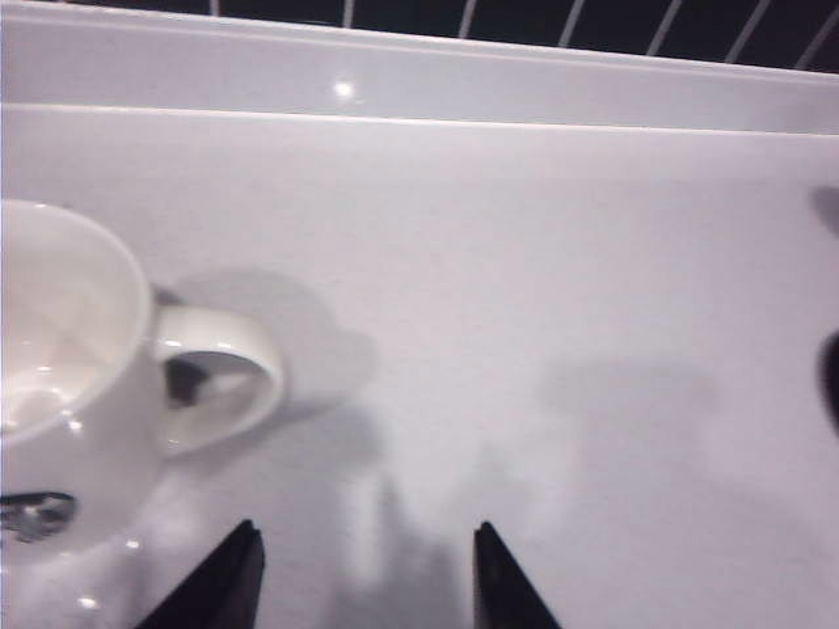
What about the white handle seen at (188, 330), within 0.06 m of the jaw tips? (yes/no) No
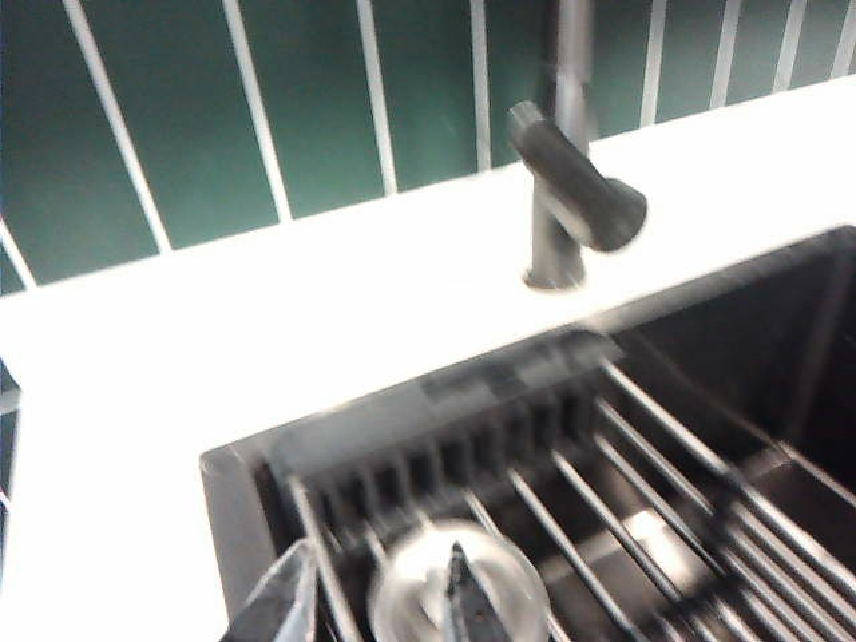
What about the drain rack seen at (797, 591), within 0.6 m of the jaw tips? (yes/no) Yes
